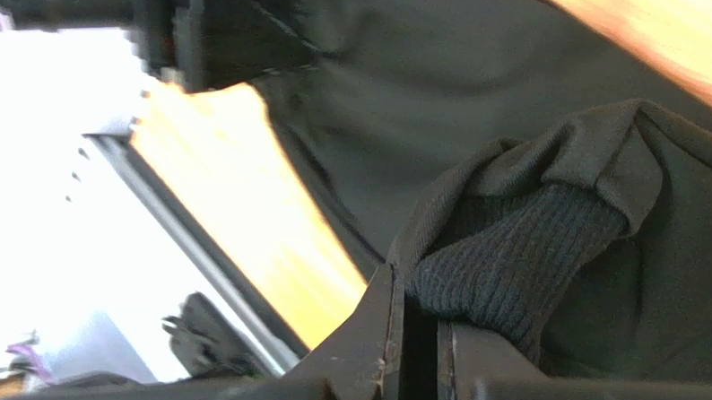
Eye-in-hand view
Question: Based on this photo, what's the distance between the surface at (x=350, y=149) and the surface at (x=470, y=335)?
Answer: Around 27.7 cm

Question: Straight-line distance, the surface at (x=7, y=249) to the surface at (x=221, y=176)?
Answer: Around 31.4 cm

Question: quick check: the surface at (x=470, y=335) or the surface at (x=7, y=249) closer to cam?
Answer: The surface at (x=470, y=335)

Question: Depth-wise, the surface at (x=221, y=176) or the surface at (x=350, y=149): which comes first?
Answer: The surface at (x=350, y=149)

